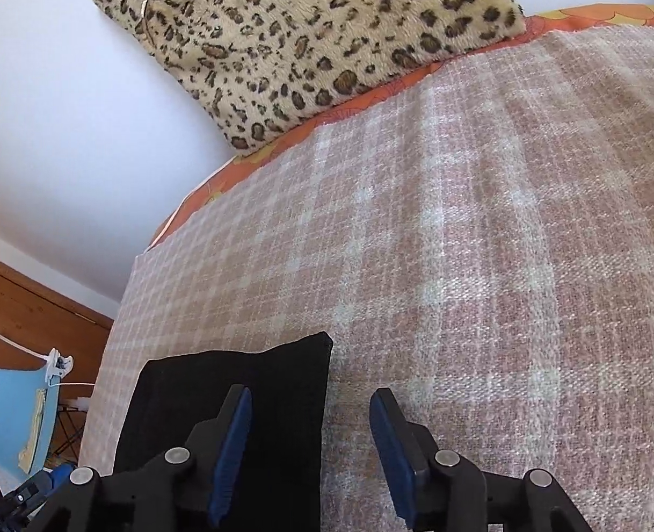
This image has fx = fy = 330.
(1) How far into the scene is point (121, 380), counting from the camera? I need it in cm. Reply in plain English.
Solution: The camera depth at point (121, 380) is 34.7 centimeters.
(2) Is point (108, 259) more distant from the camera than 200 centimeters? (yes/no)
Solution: No.
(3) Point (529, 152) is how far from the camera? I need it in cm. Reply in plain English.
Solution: Along the camera's viewing axis, point (529, 152) is 13.2 centimeters out.
